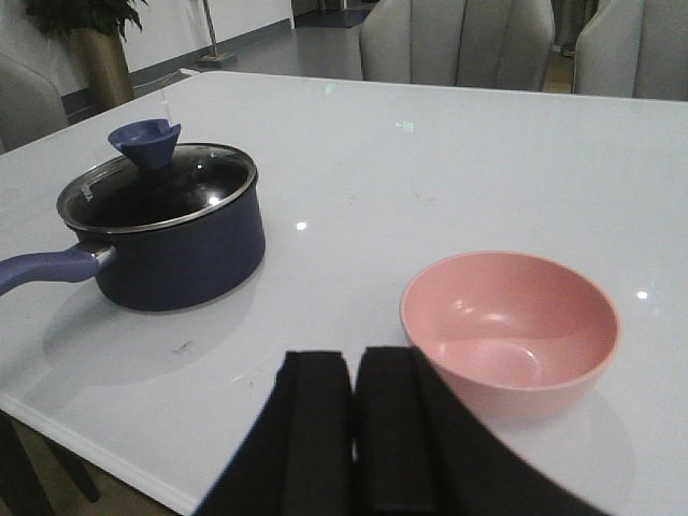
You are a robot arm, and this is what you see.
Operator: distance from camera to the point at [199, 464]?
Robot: 33.2 centimeters
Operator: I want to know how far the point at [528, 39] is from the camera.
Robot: 121.3 centimeters
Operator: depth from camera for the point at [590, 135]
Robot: 73.3 centimeters
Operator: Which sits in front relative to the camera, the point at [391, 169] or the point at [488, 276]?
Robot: The point at [488, 276]
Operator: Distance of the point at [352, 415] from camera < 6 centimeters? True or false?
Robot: False
